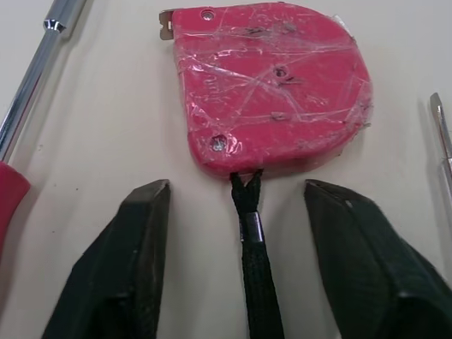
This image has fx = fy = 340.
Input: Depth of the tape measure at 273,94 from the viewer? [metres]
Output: It's roughly 0.099 metres from the lens.
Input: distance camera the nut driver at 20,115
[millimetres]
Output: 109 millimetres.
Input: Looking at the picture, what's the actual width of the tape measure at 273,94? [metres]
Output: Looks like 0.057 metres.
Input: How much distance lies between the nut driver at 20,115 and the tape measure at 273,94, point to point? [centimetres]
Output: Estimated: 8.1 centimetres.
